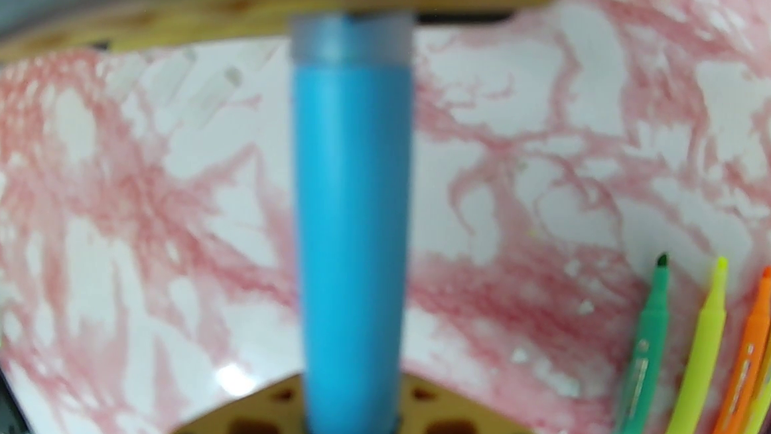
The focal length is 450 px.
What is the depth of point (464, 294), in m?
0.187
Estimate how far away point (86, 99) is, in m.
0.288
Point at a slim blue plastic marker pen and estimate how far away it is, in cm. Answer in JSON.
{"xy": [351, 190], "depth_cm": 4.9}
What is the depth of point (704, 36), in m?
0.184
